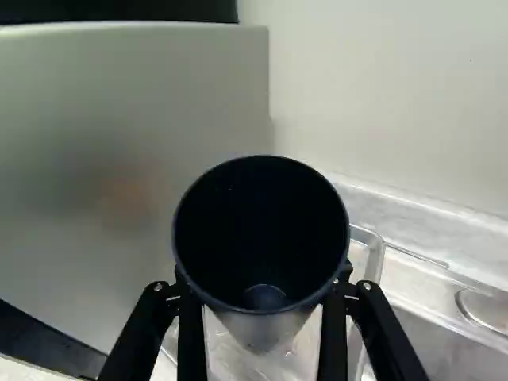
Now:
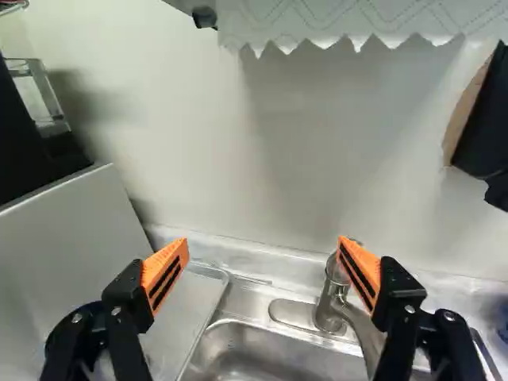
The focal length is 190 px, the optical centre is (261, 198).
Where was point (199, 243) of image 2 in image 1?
[338, 188]
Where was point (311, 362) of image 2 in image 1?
out of view
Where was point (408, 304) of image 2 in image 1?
on the gripper
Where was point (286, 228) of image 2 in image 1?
out of view
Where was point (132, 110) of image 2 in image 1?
out of view
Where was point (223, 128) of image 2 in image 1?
out of view
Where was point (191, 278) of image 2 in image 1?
hidden
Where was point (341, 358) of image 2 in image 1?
out of view
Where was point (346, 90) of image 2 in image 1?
out of view
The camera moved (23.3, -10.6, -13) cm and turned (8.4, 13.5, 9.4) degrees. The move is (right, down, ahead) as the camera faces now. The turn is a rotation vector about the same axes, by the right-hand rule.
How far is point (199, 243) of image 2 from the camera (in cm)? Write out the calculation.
Same point in image 1: (338, 188)
Lens distortion: small
With the camera's turn undone = (338, 188) rotated by (-8.4, -13.5, -9.4) degrees = (289, 208)
Disparity in x = 289 - 199 = 90 px
Pixels from centre = 289 - 261 = 28 px
Depth = (focal length × move right - pixels from centre × move ahead) / disparity = (190 × 23.3 - 28 × (-13)) / 90 = (4427 - (-364)) / 90 = 4791 / 90 = 53.2 cm
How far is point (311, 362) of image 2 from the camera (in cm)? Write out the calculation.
Same point in image 1: out of view, so can't triangulate
Estimated depth ≈ 41.5 cm
